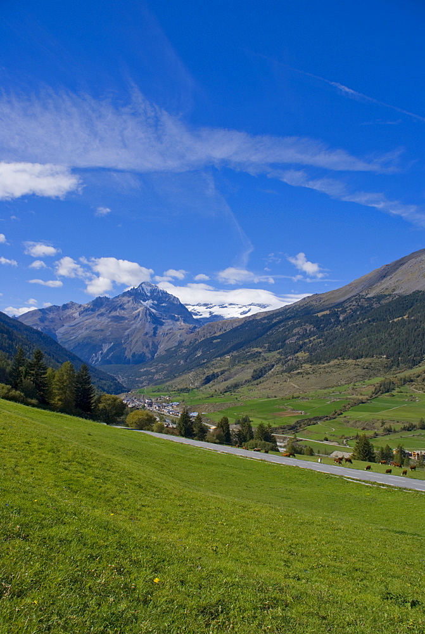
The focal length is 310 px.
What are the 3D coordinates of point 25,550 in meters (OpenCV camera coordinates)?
(-5.63, 7.01, 9.34)

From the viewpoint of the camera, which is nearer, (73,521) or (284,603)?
(284,603)

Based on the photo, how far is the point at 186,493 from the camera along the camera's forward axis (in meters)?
22.8

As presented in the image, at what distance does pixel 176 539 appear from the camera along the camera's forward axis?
13.5 metres

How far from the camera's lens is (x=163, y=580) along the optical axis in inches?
392

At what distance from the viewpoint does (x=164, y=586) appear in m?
9.62

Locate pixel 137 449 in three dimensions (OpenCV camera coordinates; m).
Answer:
(-9.86, 17.42, 41.03)

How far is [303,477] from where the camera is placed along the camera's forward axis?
144 feet

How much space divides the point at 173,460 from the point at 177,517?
2464 centimetres

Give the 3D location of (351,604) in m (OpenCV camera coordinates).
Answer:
(4.92, 10.18, 11.02)

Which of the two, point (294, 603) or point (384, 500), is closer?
point (294, 603)

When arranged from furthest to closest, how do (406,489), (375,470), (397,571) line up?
(375,470)
(406,489)
(397,571)

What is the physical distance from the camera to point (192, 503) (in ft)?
66.6

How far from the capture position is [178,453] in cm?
4659

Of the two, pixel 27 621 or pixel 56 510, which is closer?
pixel 27 621

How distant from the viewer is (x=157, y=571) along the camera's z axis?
1045cm

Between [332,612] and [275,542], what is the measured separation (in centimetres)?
615

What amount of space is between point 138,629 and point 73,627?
1585 millimetres

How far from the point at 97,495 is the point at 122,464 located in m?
9.77

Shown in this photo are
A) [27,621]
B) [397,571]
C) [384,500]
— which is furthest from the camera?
[384,500]

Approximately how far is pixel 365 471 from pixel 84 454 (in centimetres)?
5153

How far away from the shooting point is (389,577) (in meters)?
13.9

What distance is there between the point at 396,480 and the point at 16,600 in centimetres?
5520
